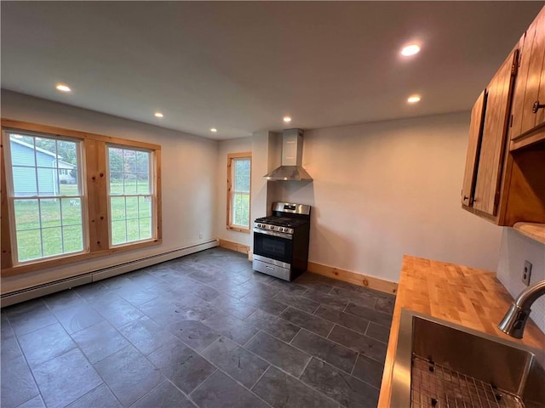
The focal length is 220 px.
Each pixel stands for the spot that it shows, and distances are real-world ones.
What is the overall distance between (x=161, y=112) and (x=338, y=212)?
10.3ft

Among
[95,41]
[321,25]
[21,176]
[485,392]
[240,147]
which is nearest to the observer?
[485,392]

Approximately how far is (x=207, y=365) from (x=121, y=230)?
9.36ft

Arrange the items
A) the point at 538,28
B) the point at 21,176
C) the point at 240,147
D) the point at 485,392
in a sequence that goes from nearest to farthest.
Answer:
1. the point at 538,28
2. the point at 485,392
3. the point at 21,176
4. the point at 240,147

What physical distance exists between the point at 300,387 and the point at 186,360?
3.33 feet

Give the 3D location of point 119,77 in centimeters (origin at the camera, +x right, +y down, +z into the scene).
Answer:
(-148, -122, 212)

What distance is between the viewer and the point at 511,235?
1574 mm

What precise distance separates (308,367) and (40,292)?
136 inches

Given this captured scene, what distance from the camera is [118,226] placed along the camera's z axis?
3691 mm

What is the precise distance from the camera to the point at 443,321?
1181 millimetres

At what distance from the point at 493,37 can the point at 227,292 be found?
3565mm

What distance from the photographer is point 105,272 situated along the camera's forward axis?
3.44m

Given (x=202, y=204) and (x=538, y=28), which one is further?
(x=202, y=204)

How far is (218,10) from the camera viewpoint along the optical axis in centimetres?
124

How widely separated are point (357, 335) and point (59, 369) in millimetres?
2733

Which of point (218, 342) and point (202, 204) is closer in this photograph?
point (218, 342)

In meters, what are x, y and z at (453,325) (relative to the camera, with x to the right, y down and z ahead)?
(0.94, 0.63, 1.14)

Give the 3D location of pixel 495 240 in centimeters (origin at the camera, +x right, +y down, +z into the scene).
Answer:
(269, 45, 266)

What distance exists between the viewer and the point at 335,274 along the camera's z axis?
12.3ft

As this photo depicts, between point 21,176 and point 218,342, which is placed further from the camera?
point 21,176

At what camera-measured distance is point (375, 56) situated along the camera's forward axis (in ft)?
5.31

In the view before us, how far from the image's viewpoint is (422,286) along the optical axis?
1.62m

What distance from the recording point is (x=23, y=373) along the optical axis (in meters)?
1.77
